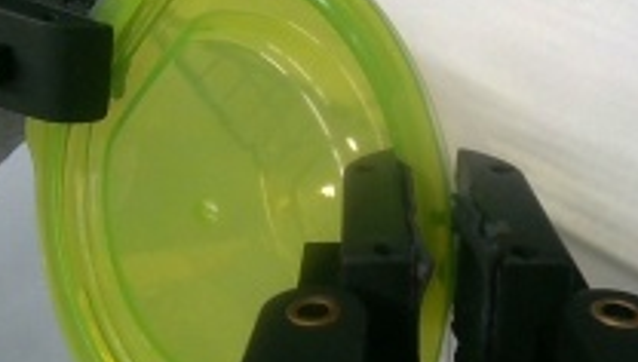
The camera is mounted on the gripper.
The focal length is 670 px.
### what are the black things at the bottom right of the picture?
the gripper's fingers

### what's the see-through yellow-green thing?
it's a round piece of clear plastic, like a bowl or a lid.

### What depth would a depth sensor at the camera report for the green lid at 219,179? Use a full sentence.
The camera sees the green lid at 219,179 at a depth of 165 millimeters.

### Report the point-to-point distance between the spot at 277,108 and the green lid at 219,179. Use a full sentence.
Between the spot at 277,108 and the green lid at 219,179, the distance is 28 millimeters.

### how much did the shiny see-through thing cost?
can't tell from the photo

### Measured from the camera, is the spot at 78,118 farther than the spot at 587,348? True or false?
true

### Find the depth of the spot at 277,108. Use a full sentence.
Seen from the camera, the spot at 277,108 lies at a depth of 148 millimeters.

